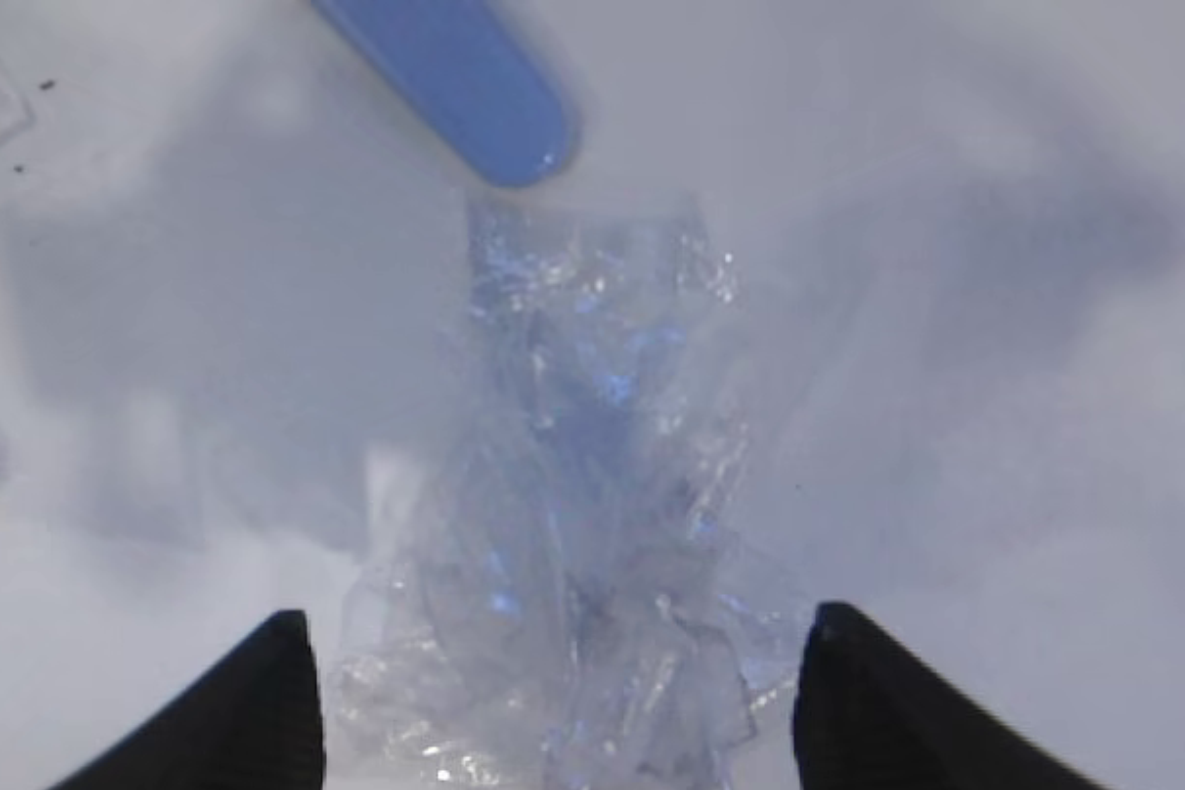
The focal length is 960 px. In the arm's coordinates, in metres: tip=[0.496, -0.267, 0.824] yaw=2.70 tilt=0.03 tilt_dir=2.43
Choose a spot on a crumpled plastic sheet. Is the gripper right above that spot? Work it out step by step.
Crumpled plastic sheet: pixel (579, 589)
Going straight down, the gripper lands at: (545, 505)
Error right in the image ≈ 0.005 m
Error up in the image ≈ -0.015 m
Image right, in the arm's axes = (cos(yaw), sin(yaw)) = (cos(2.70), sin(2.70)) = (-0.904, 0.427)
Image up, in the arm's axes = (-sin(yaw), cos(yaw)) = (-0.427, -0.904)
Move = error right × image right + error up × image up = 0.005 × (-0.904, 0.427) + (-0.015) × (-0.427, -0.904) = (0.002, 0.016) m
Goal = tip + move = (0.496, -0.267) + (0.002, 0.016) = (0.498, -0.251) m
Distance to move = √(0.002² + 0.016²) = 0.016 m
Lined up (within 0.02 m)? 0.016 < 0.02, so yes
